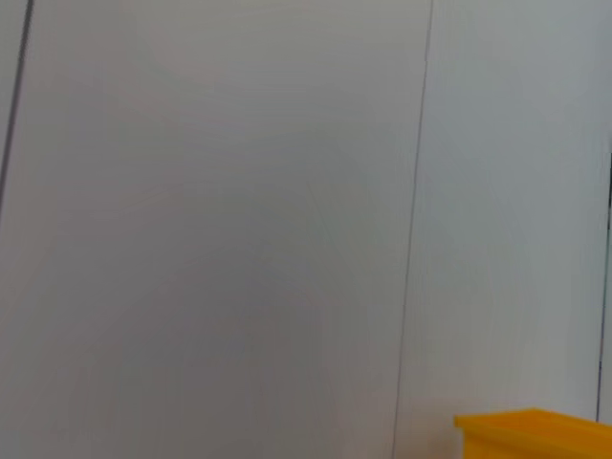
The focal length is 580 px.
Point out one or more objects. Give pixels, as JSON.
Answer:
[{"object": "yellow bin", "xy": [535, 433]}]

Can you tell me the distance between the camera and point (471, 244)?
68.8cm

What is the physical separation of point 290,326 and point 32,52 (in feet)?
0.995

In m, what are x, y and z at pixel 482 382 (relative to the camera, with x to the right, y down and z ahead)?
(0.217, 0.178, 0.697)

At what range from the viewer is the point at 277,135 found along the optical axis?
0.529 meters

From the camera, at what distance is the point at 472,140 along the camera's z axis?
27.20 inches

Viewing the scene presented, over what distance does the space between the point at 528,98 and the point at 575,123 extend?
111 mm

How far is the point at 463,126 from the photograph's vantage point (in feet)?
2.232

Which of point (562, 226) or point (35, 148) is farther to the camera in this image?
point (562, 226)

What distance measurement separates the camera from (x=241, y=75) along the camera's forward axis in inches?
19.96

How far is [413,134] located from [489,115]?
13.4 centimetres

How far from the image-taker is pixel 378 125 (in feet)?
1.977

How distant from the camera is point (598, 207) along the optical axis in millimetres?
850

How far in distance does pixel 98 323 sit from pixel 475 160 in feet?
1.534

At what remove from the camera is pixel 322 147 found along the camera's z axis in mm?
560

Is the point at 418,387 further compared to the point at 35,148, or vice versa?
the point at 418,387

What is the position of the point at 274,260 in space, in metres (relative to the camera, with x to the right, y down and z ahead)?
(-0.022, 0.026, 0.525)
